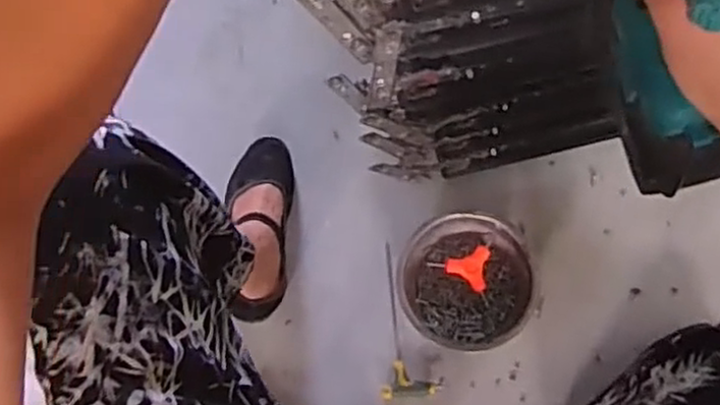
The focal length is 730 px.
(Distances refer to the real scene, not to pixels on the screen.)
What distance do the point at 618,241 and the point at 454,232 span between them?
22.2 cm

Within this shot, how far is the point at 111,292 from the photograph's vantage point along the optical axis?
1.659 feet

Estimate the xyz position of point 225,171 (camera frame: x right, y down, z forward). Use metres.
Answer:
(-0.188, -0.042, 1.024)

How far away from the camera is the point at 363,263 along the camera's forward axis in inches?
39.58

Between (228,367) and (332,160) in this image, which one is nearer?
(228,367)

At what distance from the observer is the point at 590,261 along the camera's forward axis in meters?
0.99

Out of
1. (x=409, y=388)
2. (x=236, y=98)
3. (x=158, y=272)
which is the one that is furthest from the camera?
(x=236, y=98)

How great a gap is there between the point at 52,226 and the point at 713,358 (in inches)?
18.49

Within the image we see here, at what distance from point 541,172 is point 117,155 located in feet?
2.18

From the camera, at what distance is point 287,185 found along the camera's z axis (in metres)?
1.02

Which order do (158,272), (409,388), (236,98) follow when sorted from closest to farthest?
(158,272) → (409,388) → (236,98)

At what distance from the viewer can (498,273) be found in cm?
97.9

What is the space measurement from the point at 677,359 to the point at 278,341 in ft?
1.85

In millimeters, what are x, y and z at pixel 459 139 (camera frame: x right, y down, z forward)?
(118, -73, 881)

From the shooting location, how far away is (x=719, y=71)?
0.888 feet

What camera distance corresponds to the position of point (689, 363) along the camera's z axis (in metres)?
0.53

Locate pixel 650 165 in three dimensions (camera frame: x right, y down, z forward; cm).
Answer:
(15.4, -1.9, 39.4)

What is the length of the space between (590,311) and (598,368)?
0.08m

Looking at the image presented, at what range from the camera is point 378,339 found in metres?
0.98

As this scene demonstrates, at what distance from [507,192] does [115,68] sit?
32.26 inches

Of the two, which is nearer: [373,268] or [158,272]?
[158,272]

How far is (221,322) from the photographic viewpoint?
597 mm
